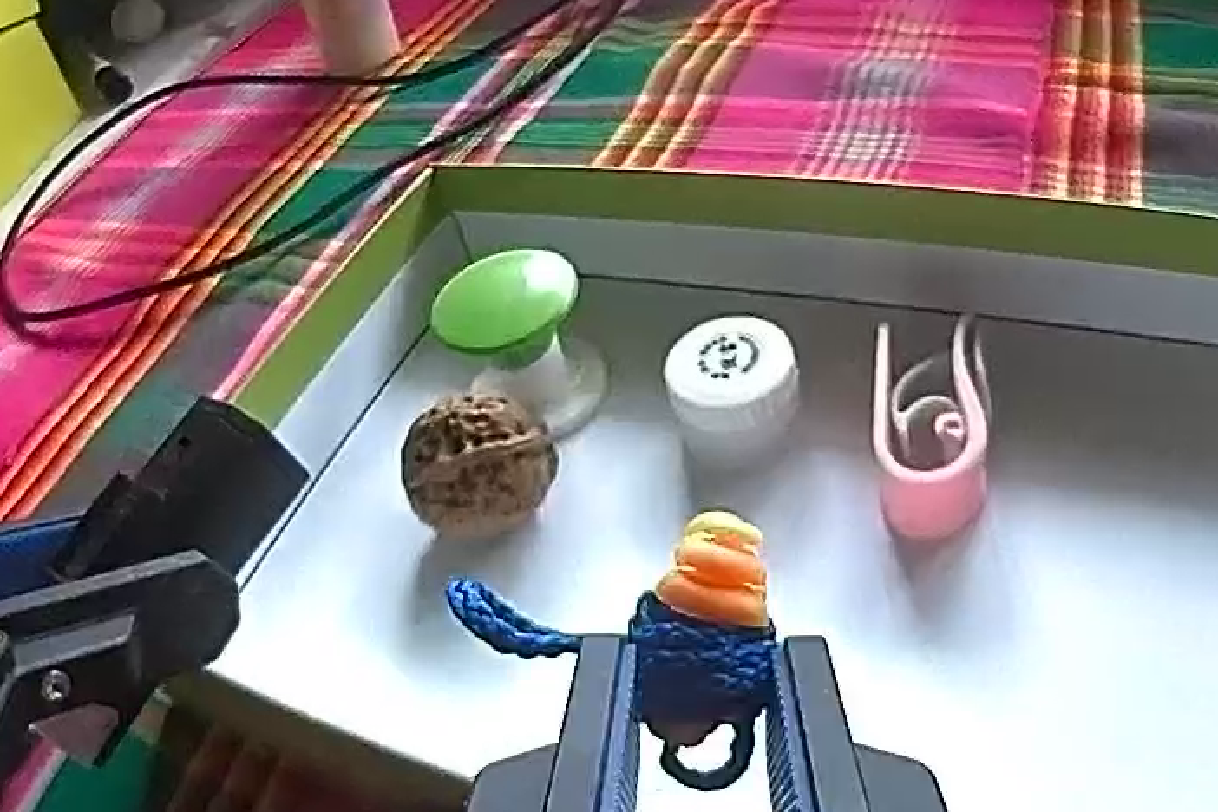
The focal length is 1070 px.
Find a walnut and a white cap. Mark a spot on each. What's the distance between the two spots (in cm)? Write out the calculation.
Walnut: at (481, 462), depth ≈ 20.5 cm
White cap: at (731, 375), depth ≈ 21.5 cm
Offset in the image plane ≈ 5.2 cm
Depth offset = 21.5 - 20.5 = 1.0 cm
Straight-line distance = √(offset in the image plane² + depth offset²) = √(5.2² + 1.0²) = 5.3 cm
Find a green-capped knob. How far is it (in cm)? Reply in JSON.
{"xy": [500, 313], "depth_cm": 22.5}
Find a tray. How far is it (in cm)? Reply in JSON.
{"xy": [1203, 665], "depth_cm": 16.7}
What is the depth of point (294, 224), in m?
0.334
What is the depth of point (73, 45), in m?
0.521
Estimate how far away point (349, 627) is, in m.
0.213
